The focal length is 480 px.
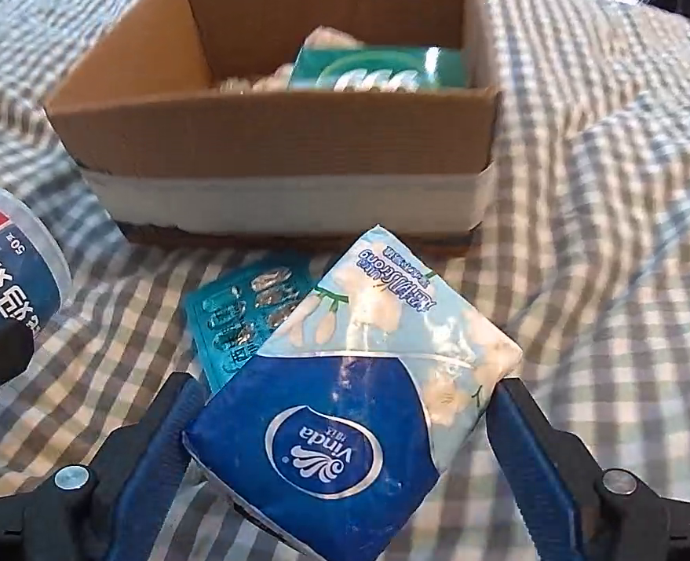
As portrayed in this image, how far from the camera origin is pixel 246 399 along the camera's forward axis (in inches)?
3.81

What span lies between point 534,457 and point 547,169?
0.25m

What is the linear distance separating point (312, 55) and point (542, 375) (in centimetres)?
19.9

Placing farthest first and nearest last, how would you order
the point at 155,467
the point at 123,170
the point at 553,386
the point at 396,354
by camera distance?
the point at 123,170 → the point at 553,386 → the point at 396,354 → the point at 155,467

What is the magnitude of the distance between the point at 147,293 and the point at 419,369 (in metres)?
0.20

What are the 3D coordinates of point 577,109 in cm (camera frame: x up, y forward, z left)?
(13.2, 33.2, -18.2)

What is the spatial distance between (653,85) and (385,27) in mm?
272

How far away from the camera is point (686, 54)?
413 mm

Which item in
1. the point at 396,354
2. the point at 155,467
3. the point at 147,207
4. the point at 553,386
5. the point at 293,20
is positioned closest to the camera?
the point at 155,467

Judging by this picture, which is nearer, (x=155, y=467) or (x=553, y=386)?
(x=155, y=467)

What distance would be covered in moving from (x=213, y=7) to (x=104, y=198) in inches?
7.11

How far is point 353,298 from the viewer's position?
111 millimetres

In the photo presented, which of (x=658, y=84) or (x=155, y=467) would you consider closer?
(x=155, y=467)

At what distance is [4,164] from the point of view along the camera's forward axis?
27.3 centimetres

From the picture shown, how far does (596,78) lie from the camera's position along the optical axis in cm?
36.7

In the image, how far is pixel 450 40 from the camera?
323mm

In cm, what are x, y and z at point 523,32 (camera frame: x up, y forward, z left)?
(23.1, 39.1, -16.8)

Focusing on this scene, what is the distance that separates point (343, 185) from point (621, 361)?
147mm

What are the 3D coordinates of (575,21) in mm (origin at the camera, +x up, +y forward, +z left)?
(274, 423, -247)

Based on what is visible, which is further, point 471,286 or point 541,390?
point 471,286

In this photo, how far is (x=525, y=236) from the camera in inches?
10.19

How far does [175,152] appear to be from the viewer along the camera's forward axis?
0.21 metres

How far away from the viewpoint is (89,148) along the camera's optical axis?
0.695 feet
